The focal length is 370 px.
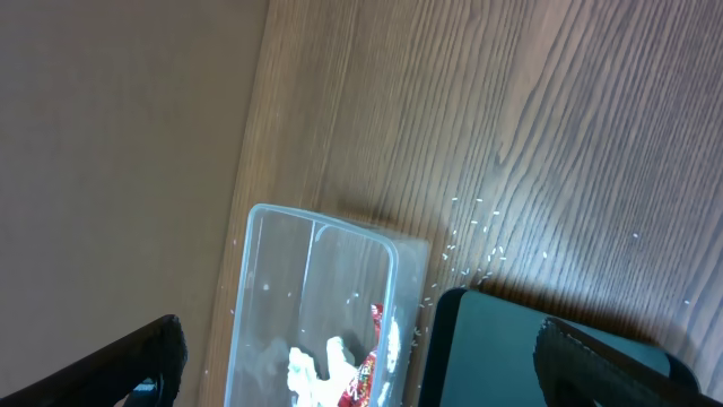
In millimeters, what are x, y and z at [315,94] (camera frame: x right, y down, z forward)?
(-55, -139, 475)

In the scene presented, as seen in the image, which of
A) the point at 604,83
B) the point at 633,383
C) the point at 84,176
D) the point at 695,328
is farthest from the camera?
the point at 84,176

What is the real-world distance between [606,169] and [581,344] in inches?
11.07

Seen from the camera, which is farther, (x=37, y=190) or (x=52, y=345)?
(x=52, y=345)

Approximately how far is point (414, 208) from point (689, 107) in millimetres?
239

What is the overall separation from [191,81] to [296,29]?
15.5cm

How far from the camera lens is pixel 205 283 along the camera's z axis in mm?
572

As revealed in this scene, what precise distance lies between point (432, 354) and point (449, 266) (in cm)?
9.0

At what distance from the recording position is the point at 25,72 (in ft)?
1.120

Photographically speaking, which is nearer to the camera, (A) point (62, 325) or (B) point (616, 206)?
(B) point (616, 206)

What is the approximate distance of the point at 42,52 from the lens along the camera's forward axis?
347 mm

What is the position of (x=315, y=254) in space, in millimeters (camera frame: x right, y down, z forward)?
(-54, 68, 470)

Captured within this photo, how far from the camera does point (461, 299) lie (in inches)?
14.27

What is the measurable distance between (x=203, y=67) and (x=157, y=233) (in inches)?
9.02

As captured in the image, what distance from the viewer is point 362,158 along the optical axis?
1.425 ft

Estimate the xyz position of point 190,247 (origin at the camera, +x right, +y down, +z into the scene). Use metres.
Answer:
(-0.245, 0.066, 0.534)

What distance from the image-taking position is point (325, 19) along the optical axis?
46.5 centimetres

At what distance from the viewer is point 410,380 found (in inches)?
15.40

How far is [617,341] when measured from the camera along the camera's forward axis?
0.952 ft

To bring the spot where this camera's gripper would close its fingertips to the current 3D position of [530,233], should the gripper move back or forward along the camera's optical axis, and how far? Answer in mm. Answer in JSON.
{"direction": "forward", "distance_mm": 238}

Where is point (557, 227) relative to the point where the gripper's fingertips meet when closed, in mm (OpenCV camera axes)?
(175, -12, 226)

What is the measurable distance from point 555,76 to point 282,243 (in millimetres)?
328

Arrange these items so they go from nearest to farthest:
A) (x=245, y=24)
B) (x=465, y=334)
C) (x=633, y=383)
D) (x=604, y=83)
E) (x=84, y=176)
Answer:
(x=633, y=383)
(x=604, y=83)
(x=465, y=334)
(x=84, y=176)
(x=245, y=24)

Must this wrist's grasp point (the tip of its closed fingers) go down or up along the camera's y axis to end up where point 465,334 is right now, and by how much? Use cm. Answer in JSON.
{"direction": "down", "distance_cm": 9.5}

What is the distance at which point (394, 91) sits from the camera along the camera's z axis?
16.17 inches

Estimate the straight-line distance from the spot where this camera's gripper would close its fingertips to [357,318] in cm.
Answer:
35.5

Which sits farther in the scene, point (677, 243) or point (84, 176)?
point (84, 176)
